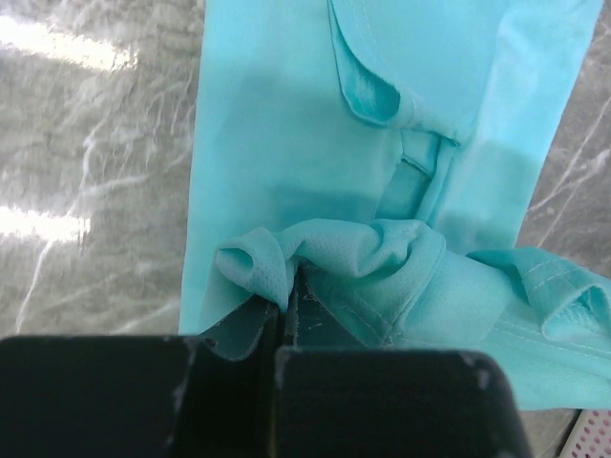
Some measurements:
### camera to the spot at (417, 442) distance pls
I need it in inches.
1.1 inches

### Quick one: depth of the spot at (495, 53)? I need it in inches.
8.1 inches

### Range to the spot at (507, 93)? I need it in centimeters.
21.9 centimeters

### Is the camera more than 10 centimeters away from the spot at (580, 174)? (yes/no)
yes

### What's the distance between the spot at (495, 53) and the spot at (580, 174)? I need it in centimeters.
13.8 centimeters

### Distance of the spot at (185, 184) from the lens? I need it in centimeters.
18.2 centimeters

